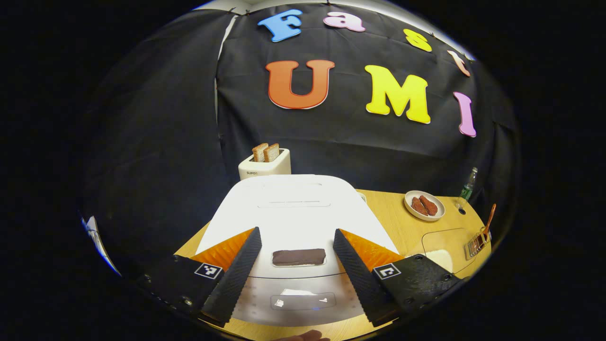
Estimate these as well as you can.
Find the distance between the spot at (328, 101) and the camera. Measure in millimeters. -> Its depth is about 585 millimeters.
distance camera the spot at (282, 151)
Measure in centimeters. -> 56.5 centimeters, roughly.
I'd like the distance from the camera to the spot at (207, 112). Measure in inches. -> Looks like 23.1 inches.
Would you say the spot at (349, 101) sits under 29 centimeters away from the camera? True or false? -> false
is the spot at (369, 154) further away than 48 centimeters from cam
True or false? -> true
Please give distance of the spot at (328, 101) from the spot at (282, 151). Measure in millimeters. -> Roughly 324 millimeters.
